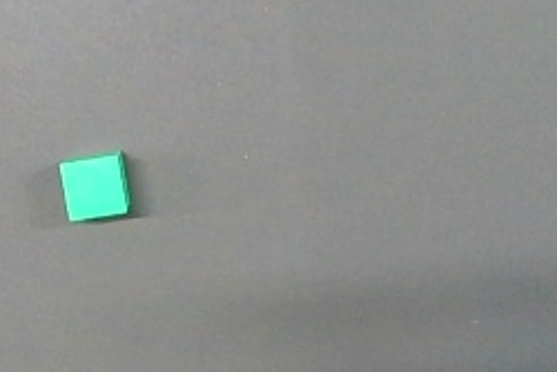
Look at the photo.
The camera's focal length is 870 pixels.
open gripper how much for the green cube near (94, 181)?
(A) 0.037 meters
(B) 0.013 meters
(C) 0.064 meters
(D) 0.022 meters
A
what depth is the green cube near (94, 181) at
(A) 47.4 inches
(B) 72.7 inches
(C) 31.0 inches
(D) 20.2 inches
D
